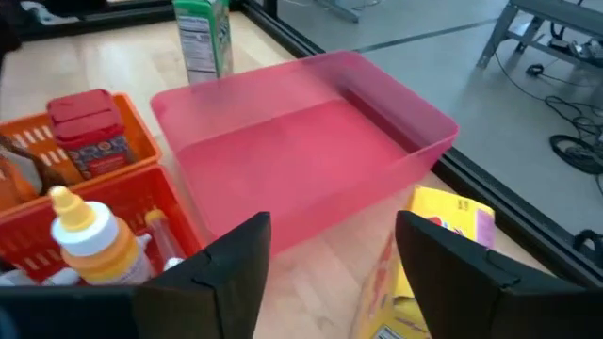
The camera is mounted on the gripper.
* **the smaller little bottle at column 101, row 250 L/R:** left
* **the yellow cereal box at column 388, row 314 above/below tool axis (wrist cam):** 0.04 meters down
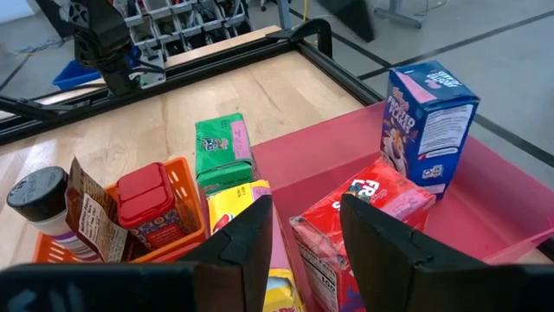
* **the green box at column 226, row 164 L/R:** left
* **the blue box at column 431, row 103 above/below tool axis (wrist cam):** 0.02 meters up
